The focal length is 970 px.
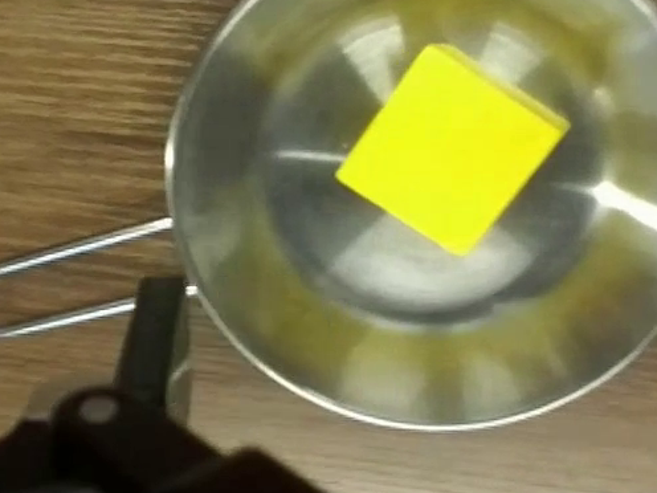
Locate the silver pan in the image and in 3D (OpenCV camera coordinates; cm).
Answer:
(284,308), at (-1.3, 1.7, 27.7)

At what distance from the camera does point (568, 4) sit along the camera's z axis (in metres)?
0.24

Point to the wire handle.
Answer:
[56, 253]

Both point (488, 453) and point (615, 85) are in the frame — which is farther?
point (488, 453)

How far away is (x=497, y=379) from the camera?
279 millimetres

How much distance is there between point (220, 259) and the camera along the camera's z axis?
0.27m

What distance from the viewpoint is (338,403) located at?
0.899 feet

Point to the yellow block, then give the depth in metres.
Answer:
(451, 151), 0.240 metres

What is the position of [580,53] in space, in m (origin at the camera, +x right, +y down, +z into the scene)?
(0.065, -0.050, 0.255)

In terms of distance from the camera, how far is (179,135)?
0.813ft

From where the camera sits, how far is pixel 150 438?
0.11 metres

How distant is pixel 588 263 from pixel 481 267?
2.9 centimetres

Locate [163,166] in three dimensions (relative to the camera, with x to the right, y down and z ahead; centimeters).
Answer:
(-4.7, -2.3, 27.3)

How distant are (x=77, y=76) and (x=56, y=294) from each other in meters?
0.07

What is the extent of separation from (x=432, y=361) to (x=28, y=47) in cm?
14.4

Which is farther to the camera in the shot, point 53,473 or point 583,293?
point 583,293

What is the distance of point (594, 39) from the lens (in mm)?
250

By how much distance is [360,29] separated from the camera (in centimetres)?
25.5

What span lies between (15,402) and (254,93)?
0.418 ft

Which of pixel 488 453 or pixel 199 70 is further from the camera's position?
pixel 488 453
